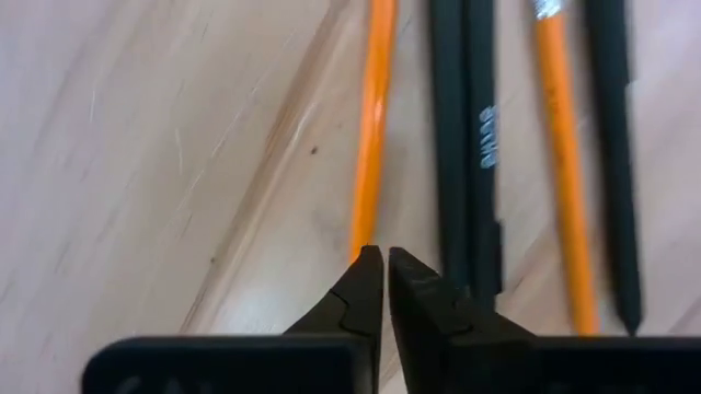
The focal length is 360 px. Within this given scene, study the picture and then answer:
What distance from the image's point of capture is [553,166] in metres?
0.122

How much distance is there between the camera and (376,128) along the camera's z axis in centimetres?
11.0

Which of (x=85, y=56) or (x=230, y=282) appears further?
(x=230, y=282)

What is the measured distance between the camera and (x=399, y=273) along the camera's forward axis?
86mm

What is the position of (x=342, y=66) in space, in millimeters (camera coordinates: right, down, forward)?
(-3, -40, 105)

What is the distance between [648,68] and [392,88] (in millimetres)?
88

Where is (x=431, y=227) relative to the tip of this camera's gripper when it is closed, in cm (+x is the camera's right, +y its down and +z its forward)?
(1.7, -1.0, 1.5)

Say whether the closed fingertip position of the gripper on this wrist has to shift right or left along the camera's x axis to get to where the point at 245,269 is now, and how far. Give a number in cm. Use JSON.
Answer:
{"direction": "left", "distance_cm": 4.7}

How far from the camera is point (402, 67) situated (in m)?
0.108

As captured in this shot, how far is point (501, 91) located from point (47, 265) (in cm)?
15.4

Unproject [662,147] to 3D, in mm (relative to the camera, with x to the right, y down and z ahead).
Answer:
(112, -20, 127)

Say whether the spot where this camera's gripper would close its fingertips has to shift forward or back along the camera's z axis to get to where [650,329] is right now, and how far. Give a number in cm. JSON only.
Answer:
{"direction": "forward", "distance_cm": 4.3}

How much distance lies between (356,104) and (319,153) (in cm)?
1.9

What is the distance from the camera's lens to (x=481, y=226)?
0.119m

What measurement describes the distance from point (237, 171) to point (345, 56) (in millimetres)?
48

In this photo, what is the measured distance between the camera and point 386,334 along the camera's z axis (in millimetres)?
135

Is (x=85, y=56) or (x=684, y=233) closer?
(x=85, y=56)

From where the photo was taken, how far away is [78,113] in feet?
0.326

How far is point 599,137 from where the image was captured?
0.394 feet

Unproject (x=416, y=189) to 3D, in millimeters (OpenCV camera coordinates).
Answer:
(21, -4, 120)

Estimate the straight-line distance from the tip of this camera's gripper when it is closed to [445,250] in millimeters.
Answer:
25

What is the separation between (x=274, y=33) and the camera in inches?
3.95

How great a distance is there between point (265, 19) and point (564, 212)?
118 millimetres

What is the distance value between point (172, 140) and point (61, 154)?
31mm

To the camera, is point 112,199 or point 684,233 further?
point 684,233
